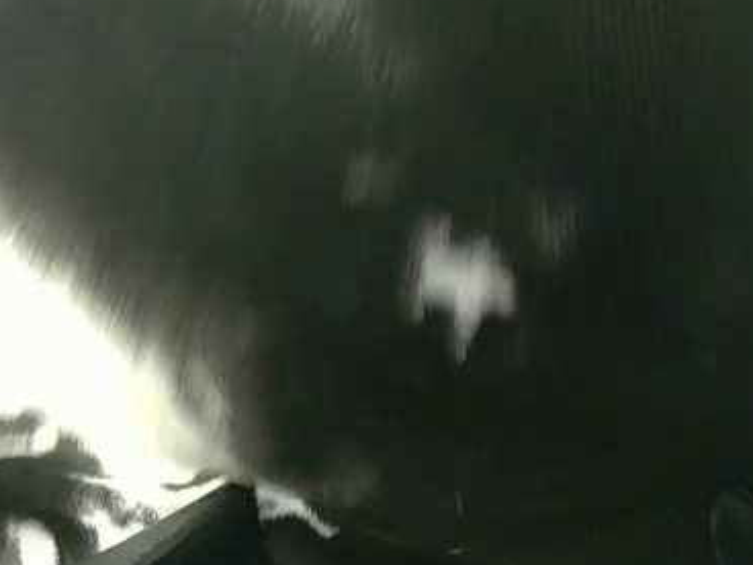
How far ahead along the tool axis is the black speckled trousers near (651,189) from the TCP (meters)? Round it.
0.03 meters

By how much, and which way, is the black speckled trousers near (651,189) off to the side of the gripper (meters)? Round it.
0.03 meters right

